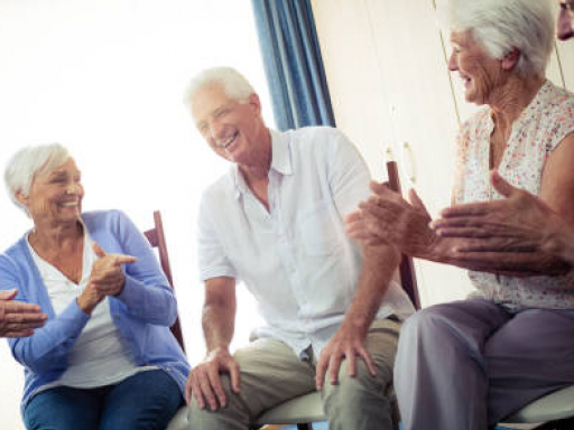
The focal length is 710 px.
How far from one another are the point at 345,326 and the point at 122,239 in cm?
80

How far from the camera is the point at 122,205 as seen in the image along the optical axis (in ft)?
11.5

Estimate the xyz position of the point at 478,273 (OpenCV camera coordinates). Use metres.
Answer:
(0.43, 0.13, 1.63)

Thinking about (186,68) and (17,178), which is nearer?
(17,178)

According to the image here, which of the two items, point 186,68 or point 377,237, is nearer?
point 377,237

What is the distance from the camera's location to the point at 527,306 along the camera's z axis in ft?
5.09

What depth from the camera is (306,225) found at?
1.90 meters

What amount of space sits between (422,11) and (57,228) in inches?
76.3

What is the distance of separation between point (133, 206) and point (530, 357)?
245 centimetres

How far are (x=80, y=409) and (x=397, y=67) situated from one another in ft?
7.38

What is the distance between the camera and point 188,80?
2033 mm

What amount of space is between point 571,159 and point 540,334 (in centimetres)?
35

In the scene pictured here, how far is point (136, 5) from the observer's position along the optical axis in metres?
3.64

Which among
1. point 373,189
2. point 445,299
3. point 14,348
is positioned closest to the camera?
point 373,189

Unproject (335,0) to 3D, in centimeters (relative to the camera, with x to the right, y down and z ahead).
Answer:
(26, -115, 378)

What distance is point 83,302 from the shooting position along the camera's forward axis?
1838mm

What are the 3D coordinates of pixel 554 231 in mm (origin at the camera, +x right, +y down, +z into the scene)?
(443, 26, 1207)

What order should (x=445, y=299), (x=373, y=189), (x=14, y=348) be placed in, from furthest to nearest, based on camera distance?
(x=445, y=299), (x=14, y=348), (x=373, y=189)

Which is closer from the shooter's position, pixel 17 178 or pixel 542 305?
pixel 542 305

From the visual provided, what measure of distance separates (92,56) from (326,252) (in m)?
2.15

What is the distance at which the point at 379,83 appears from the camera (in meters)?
3.56

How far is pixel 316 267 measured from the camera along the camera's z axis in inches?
73.9

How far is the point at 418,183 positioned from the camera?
11.1 ft
